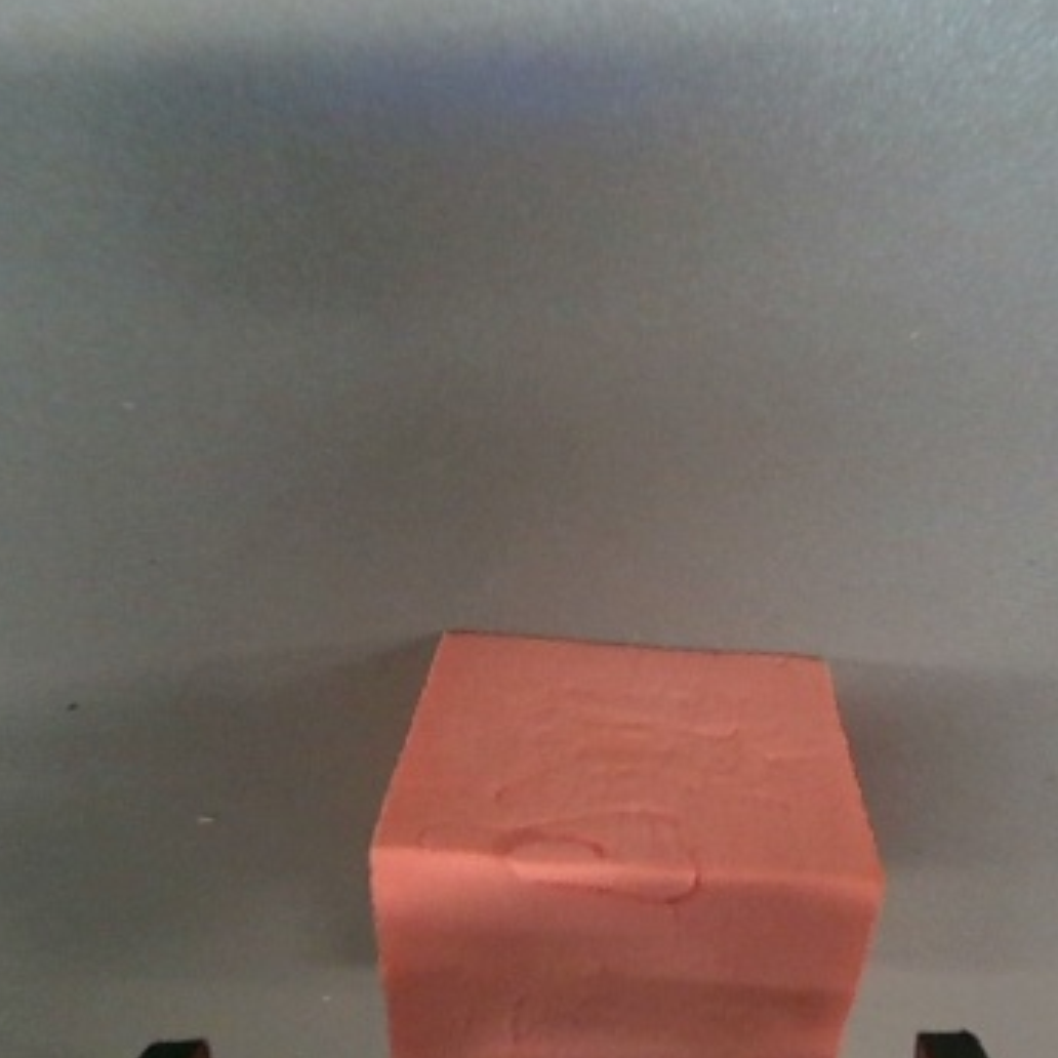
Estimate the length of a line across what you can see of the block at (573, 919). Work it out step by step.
Real size ≈ 6.1 cm
Edge pixels: (373, 906), (867, 939)
Size in pixels = √((867 - 373)² + (939 - 906)²) = 495 px
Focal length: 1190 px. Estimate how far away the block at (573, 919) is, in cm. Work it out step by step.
Distance = focal length × real size / size in pixels = 1190 × 6.1 / 495 = 14.7 cm
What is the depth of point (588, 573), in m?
0.19
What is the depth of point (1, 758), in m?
0.21
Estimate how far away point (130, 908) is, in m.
0.22
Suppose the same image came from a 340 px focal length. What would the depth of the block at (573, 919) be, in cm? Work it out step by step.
Distance = focal length × real size / size in pixels = 340 × 6.1 / 495 = 4.2 cm
